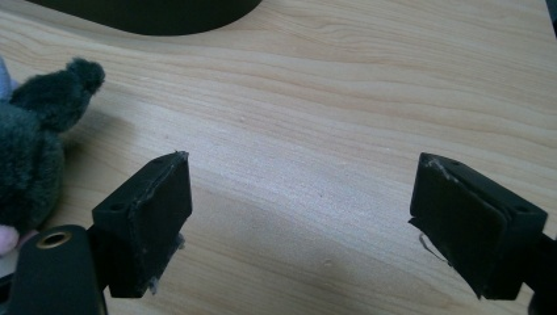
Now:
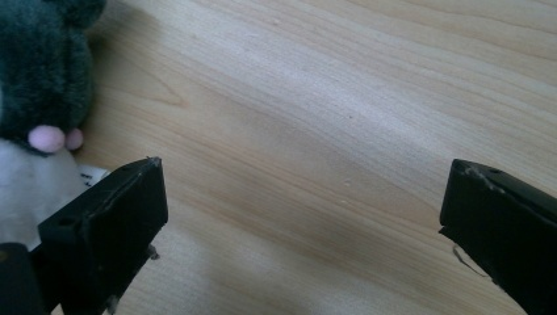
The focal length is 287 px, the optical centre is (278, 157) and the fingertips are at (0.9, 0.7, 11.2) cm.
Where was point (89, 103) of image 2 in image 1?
[54, 202]
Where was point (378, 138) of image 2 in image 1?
[352, 213]
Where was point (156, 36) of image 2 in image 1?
[131, 138]
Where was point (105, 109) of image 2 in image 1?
[71, 209]
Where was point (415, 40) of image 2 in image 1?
[367, 124]
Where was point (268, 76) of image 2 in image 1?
[238, 165]
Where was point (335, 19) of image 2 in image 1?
[294, 113]
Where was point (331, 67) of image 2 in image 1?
[296, 153]
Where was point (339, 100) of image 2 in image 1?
[307, 181]
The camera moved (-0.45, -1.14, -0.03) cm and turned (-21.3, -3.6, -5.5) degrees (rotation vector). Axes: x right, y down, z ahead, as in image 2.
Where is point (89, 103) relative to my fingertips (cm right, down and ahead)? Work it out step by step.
Match in image 1: (54, 202)
Lens distortion: small
Without the rotation = (54, 202) rotated by (21.3, 3.6, 5.5) degrees = (79, 74)
Parallax in y = 74 - 103 = -29 px
Pixels from centre = 74 - 157 = -83 px
Depth = (focal length * move down - pixels from centre * move ahead) / parallax = (287 * (-1.14) - (-83) * (-0.03)) / (-29) = (-327.18 - 2.49) / (-29) = -329.67 / (-29) = 11.4 cm
Right of the camera = (x - centre x) * depth / focal length = (89 - 278) * 11.4 / 287 = -7.5 cm
Down from the camera = (y - centre y) * depth / focal length = (103 - 157) * 11.4 / 287 = -2.1 cm
From the fingertips = (right, down, depth) - fingertips = (-7.5, -2.1, 11.4) - (0.9, 0.7, 11.2) = (-8.4, -2.8, 0.2) cm
Would closing now pinch that exact spot? no
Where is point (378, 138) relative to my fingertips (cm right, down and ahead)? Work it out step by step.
Match in image 1: (352, 213)
Lens distortion: small
Without the rotation = (352, 213) rotated by (21.3, 3.6, 5.5) degrees = (370, 113)
Parallax in y = 113 - 138 = -25 px
Pixels from centre = 113 - 157 = -44 px
Depth = (focal length * move down - pixels from centre * move ahead) / parallax = (287 * (-1.14) - (-44) * (-0.03)) / (-25) = (-327.18 - 1.32) / (-25) = -328.5 / (-25) = 13.1 cm
Right of the camera = (x - centre x) * depth / focal length = (378 - 278) * 13.1 / 287 = 4.6 cm
Down from the camera = (y - centre y) * depth / focal length = (138 - 157) * 13.1 / 287 = -0.9 cm
From the fingertips = (right, down, depth) - fingertips = (4.6, -0.9, 13.1) - (0.9, 0.7, 11.2) = (3.7, -1.6, 1.9) cm
Would closing now pinch that exact spot? no
